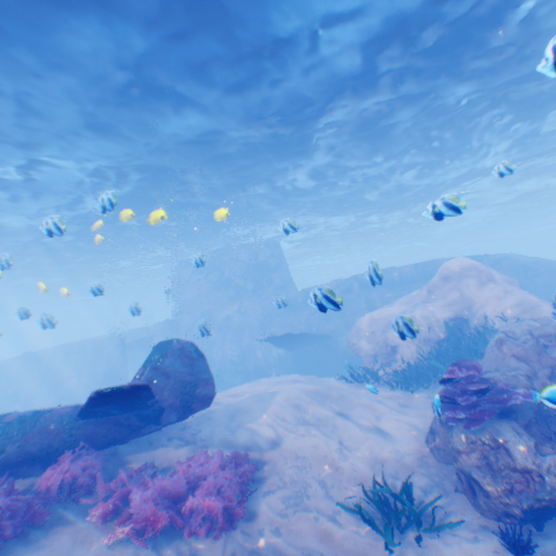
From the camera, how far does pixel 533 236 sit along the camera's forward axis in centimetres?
6684

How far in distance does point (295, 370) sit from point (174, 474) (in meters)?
16.6

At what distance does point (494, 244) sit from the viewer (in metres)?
70.0

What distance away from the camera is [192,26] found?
10.4 metres

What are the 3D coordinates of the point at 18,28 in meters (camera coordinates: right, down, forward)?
(-6.56, -6.38, 9.93)

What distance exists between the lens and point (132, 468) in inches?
324

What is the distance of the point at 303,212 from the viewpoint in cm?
2983

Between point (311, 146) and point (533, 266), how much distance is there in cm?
1530

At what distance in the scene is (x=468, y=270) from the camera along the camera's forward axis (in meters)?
16.4

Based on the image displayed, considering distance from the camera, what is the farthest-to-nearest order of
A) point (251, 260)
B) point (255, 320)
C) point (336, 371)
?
1. point (251, 260)
2. point (255, 320)
3. point (336, 371)

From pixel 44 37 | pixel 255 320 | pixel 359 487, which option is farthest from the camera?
pixel 255 320

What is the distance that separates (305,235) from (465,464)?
31.3m

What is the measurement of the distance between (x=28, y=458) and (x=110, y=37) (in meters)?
10.4

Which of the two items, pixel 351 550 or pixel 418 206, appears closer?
pixel 351 550

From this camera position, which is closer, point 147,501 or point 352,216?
point 147,501

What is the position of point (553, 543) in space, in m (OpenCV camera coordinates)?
(4.51, 4.32, 6.00)

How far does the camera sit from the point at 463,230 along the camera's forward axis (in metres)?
49.0

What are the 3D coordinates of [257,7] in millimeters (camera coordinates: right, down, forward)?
(-520, -7333, 9931)

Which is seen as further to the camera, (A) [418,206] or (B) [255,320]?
(A) [418,206]

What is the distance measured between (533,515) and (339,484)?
3763 millimetres

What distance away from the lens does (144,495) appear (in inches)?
289

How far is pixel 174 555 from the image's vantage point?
6837mm

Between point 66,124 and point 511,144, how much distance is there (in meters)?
23.4
